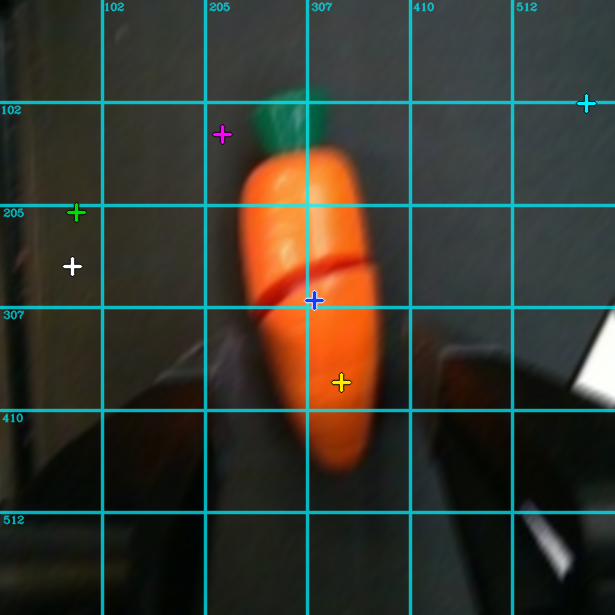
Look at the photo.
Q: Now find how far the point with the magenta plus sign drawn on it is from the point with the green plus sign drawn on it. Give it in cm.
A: 5.6
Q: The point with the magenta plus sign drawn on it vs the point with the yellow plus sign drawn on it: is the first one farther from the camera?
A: Yes.
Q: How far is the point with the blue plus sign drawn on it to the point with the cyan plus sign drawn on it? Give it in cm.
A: 10.1
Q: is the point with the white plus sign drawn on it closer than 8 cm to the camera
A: No.
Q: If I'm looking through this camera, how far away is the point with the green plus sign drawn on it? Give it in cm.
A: 18.4
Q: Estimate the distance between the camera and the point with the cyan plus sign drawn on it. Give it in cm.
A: 16.6
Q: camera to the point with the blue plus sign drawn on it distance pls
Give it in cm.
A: 14.1
